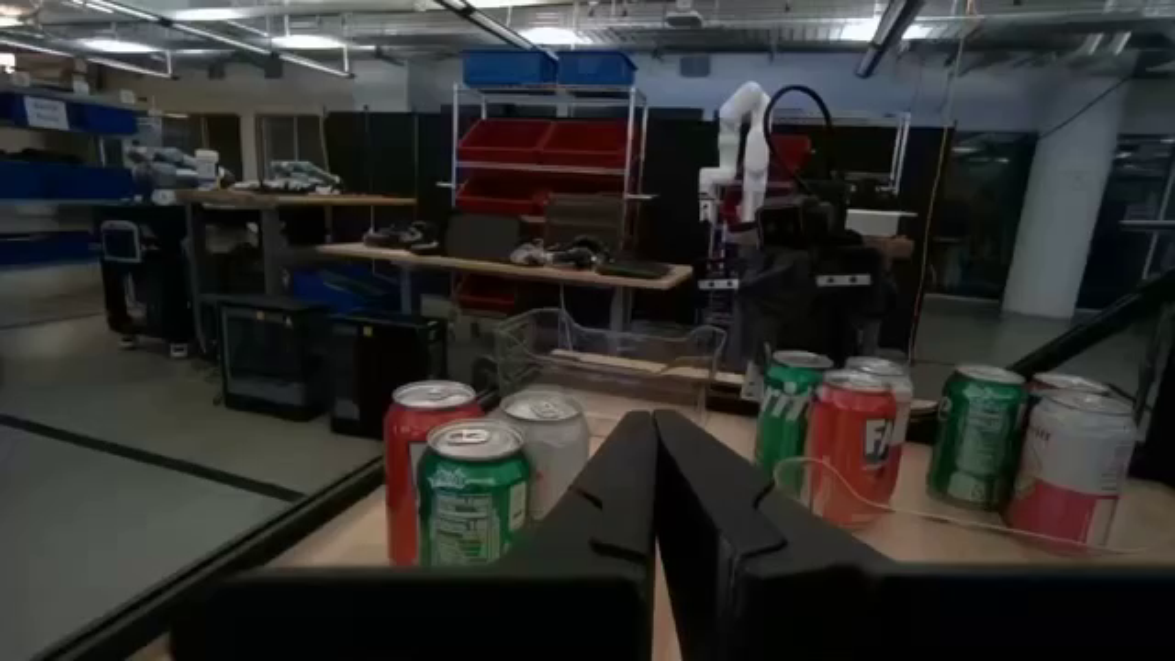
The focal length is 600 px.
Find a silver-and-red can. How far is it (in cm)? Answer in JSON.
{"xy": [1078, 439], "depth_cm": 45.3}
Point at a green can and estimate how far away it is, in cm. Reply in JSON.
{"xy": [474, 469], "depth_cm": 30.5}
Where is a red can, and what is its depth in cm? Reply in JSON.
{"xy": [430, 403], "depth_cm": 38.1}
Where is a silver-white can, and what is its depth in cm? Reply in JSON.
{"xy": [540, 412], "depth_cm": 38.1}
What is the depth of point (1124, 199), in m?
4.124
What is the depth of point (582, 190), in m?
3.872
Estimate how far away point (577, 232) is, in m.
3.420
